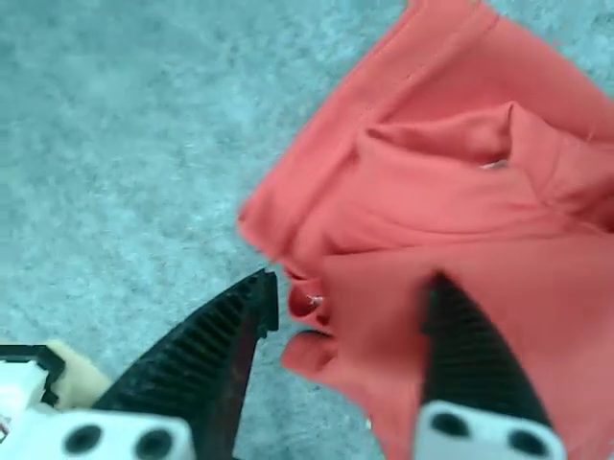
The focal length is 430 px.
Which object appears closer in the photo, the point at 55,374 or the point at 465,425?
the point at 465,425

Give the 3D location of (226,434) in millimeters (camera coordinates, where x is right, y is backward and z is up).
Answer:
(-16, -93, -45)

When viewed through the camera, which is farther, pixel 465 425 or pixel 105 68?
pixel 105 68

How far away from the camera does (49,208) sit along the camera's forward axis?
0.543 ft

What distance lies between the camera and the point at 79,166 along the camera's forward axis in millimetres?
156

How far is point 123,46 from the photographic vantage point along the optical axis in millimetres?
136

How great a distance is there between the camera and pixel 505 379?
88 mm

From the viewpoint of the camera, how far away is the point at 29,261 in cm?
17.8

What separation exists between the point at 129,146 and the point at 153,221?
0.099 feet

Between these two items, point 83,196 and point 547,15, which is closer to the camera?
point 547,15

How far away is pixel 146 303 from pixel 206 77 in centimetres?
10.1

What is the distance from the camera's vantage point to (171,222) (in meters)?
0.166

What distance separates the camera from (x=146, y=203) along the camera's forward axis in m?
0.162

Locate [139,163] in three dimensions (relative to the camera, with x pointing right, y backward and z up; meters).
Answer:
(-0.057, -0.155, 0.021)

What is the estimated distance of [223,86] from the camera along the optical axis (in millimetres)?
140

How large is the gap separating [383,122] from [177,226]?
87 millimetres

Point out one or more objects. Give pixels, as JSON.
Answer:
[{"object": "red shirt", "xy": [451, 211]}]

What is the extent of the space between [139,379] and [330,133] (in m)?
0.085
